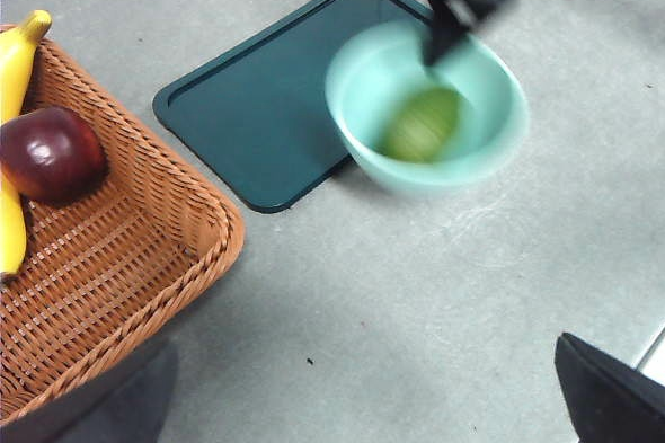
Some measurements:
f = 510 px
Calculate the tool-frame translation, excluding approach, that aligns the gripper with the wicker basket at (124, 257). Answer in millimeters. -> Shift 175 millimeters left and 77 millimeters down.
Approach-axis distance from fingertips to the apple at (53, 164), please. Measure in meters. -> About 0.231 meters.
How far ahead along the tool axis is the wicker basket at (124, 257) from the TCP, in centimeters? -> Approximately 23.0 centimeters.
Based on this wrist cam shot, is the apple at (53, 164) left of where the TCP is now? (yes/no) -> yes
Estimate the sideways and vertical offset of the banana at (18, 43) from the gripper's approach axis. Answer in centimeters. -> Move the gripper 25.5 centimeters left and 6.6 centimeters up.
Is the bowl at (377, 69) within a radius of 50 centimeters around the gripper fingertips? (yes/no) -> yes
